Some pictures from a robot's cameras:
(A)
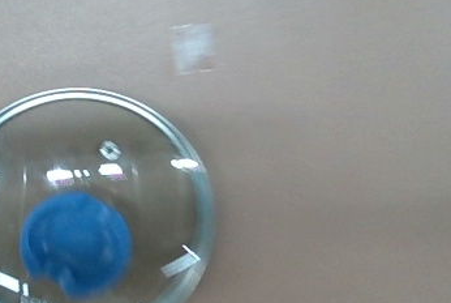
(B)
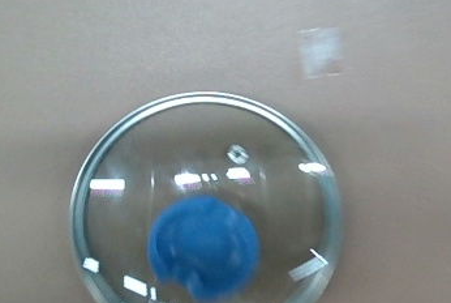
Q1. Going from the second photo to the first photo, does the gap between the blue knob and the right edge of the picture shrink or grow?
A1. grow

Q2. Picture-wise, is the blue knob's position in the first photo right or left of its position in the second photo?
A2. left

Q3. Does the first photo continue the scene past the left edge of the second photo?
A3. no

